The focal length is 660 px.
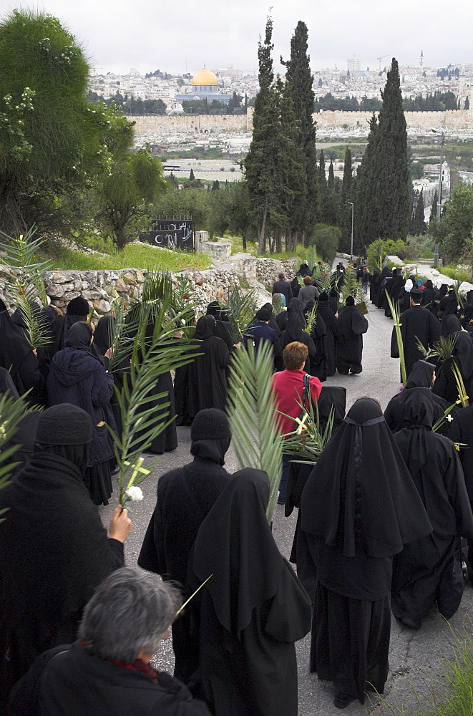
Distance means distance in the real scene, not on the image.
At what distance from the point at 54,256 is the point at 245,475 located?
1229 centimetres

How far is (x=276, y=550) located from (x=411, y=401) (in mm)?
1931

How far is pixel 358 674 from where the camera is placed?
11.5 feet

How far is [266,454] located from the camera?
261 cm

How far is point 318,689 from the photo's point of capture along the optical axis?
3727 mm

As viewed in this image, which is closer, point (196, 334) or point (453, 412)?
point (453, 412)

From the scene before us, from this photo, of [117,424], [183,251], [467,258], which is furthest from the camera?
[467,258]

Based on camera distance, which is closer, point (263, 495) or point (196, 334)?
point (263, 495)

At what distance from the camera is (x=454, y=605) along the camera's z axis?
4.22m

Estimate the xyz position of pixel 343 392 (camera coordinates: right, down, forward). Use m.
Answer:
(0.83, 0.27, 5.16)

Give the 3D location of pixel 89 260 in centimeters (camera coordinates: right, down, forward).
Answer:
(-318, -211, 1423)

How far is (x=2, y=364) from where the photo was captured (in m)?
6.08

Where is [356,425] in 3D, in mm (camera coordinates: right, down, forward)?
(613, 345, 3357)

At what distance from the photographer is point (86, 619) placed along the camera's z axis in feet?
6.04

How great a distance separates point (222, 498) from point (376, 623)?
5.17 feet

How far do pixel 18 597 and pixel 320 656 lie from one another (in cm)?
193

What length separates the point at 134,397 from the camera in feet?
8.30

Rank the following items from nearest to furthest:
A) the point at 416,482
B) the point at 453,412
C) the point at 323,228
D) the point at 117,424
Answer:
the point at 416,482 → the point at 453,412 → the point at 117,424 → the point at 323,228

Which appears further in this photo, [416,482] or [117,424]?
[117,424]

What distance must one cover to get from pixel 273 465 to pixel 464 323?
959cm

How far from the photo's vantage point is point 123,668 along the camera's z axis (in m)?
1.76

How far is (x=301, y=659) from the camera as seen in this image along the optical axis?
4016 mm

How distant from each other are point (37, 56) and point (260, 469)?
1262 cm
